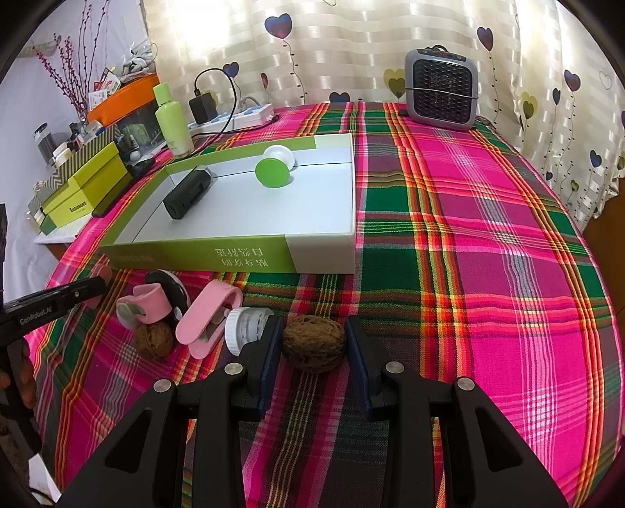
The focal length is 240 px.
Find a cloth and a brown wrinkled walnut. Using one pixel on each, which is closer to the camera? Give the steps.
Cloth: at (476, 279), depth ≈ 13.0 cm
Brown wrinkled walnut: at (313, 342), depth ≈ 10.1 cm
Compare the depths: 10.1 < 13.0
Answer: brown wrinkled walnut
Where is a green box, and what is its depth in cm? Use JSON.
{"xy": [244, 226], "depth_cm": 19.8}
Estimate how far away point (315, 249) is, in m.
0.136
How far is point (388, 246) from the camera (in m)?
0.160
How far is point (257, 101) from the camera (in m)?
0.496
